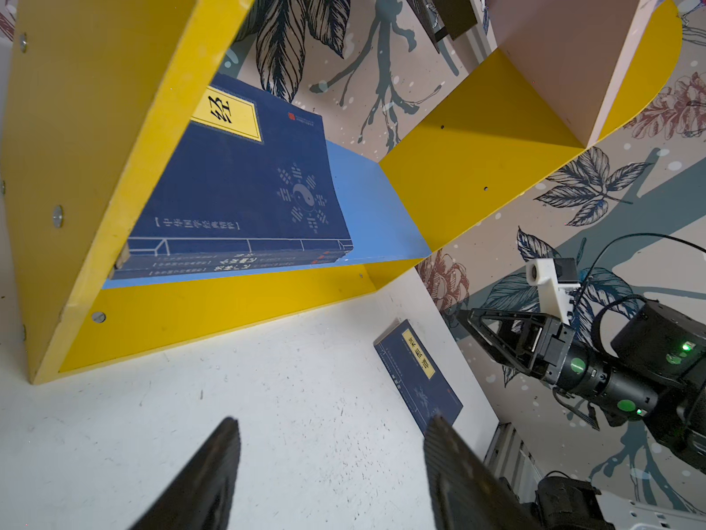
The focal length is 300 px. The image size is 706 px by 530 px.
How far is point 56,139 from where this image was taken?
137 mm

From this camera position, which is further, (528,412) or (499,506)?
(528,412)

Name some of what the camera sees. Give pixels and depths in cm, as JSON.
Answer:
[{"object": "bare tabletop", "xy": [139, 436], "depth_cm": 22.9}]

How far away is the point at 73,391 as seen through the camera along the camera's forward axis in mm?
212

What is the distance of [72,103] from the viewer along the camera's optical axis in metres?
0.12

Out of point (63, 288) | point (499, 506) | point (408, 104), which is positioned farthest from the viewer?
point (408, 104)

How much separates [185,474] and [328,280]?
436 millimetres

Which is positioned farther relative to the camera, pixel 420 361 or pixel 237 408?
pixel 420 361

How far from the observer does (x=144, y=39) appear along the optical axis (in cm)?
8.2

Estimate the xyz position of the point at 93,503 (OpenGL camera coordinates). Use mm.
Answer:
(-178, -153, -194)

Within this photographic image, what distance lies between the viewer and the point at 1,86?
0.27 meters

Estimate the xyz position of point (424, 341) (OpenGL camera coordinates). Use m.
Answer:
(0.157, -0.158, -0.683)

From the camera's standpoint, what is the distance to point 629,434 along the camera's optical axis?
0.68 metres

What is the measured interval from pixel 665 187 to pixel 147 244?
87.0cm

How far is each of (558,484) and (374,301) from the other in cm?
38.2

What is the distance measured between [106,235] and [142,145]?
1.87 inches

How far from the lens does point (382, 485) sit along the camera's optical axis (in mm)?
387

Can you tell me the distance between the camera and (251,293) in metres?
0.37
